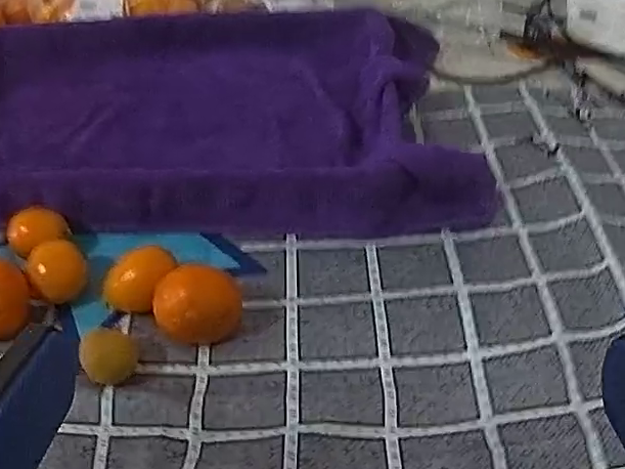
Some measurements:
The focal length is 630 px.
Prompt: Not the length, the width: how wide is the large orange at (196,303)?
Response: It's about 4.1 cm across.

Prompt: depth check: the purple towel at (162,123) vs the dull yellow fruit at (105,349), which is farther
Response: I think the purple towel.

